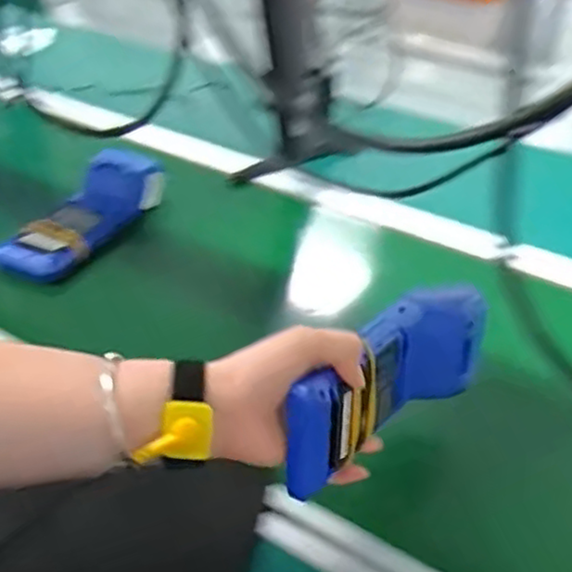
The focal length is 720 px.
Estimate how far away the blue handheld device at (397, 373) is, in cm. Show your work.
Edges: (286, 446), (486, 305)
Physical size ≈ 16.5 cm
Size in the image = √((486 − 286)² + (446 − 305)²) = 245 px
Depth = focal length × physical size / size in the image = 720 × 16.5 / 245 = 48.5 cm
